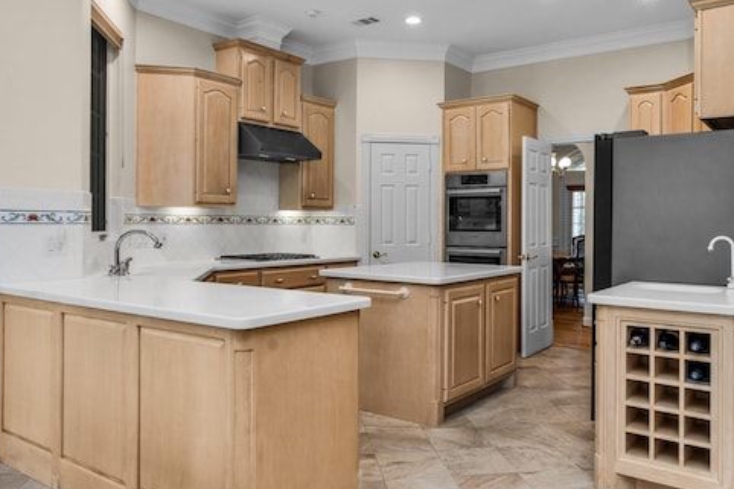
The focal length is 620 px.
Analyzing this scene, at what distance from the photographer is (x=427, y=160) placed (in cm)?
591

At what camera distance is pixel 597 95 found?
5585 mm

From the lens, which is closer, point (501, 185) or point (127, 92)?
point (127, 92)

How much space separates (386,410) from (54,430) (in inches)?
68.7

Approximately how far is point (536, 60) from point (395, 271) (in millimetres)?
3235

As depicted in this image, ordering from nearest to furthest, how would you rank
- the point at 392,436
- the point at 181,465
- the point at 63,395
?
the point at 181,465 < the point at 63,395 < the point at 392,436

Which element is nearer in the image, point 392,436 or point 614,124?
point 392,436

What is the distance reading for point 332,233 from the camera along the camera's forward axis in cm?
602

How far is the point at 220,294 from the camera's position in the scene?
2480mm

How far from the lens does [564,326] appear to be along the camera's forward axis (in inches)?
272

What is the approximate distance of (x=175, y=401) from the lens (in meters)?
2.13

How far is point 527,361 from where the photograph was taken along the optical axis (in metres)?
5.15

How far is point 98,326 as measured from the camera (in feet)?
8.02

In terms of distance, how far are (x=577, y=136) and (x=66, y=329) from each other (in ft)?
15.3

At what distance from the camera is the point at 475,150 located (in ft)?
18.5

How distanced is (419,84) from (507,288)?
2.65 meters

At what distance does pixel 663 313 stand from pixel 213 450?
1.73m

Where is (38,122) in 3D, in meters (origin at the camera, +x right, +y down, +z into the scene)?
(-1.64, -0.61, 3.18)

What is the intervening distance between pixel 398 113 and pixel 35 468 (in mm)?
4198

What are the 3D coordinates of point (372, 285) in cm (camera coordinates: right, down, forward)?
(3, 24, 366)

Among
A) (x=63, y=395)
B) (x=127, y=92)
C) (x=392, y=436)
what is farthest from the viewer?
(x=127, y=92)

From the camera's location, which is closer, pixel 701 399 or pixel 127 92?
pixel 701 399

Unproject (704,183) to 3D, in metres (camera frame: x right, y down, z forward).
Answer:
(1.62, -0.29, 2.86)
